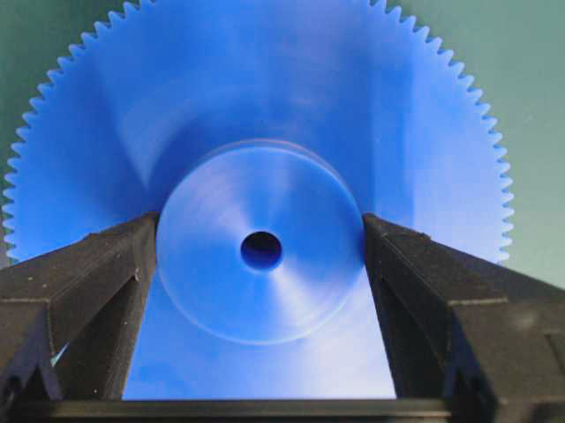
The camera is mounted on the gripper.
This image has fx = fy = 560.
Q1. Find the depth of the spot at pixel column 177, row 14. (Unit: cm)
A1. 16.2 cm

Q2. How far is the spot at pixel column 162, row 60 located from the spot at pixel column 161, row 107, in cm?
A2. 1.4 cm

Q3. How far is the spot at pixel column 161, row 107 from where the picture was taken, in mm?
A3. 169 mm

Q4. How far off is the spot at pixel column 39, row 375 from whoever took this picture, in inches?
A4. 3.8 in

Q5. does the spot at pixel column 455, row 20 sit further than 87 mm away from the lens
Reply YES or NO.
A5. YES

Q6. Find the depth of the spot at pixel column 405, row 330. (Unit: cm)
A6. 13.3 cm

